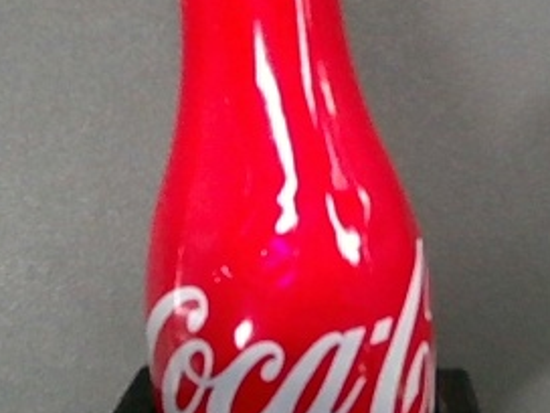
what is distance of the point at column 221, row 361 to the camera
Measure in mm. 119 mm
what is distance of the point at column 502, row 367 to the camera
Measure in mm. 171 mm
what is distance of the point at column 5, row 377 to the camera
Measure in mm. 179 mm
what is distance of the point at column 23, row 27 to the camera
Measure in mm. 164 mm
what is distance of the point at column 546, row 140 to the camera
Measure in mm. 161 mm
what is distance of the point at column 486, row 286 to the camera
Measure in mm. 168 mm
